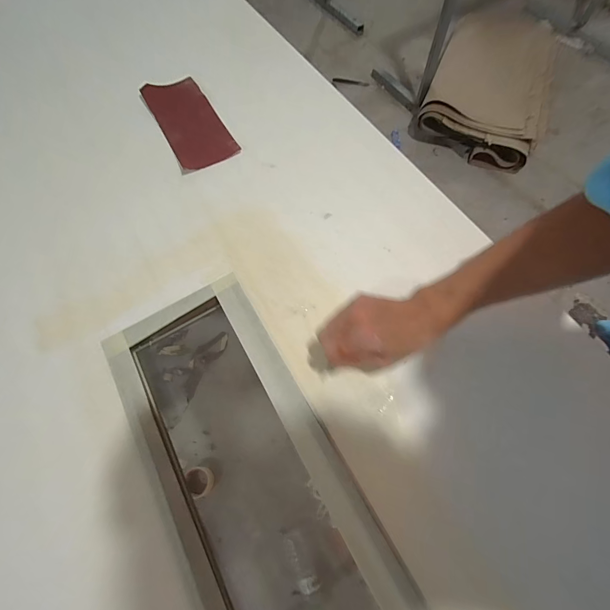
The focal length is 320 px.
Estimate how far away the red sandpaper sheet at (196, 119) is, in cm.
55.2
